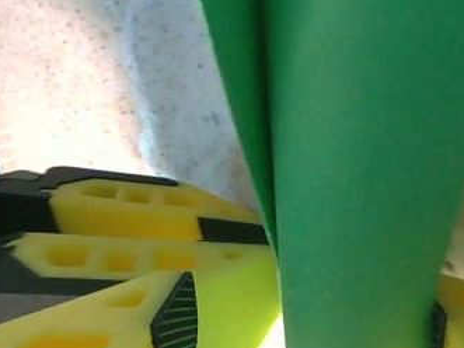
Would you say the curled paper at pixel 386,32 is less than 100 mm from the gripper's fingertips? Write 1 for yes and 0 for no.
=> 1
